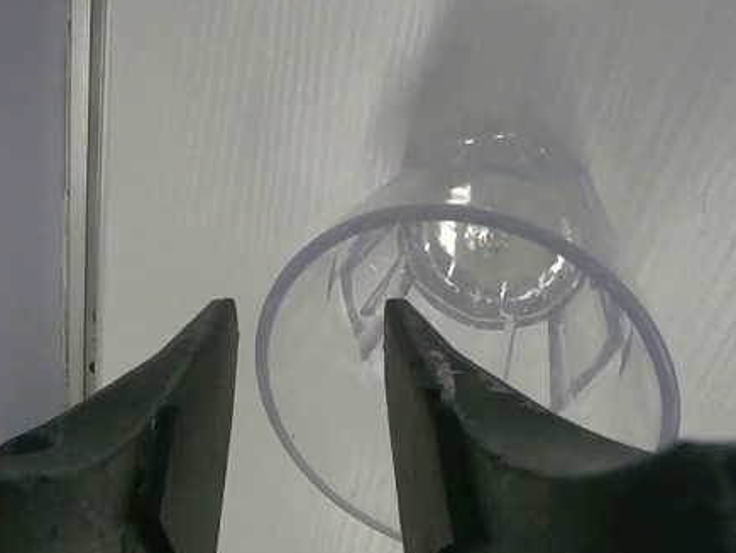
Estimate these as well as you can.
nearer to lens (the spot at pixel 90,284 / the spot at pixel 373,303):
the spot at pixel 373,303
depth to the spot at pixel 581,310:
21.3 cm
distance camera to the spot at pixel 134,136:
23.2 cm
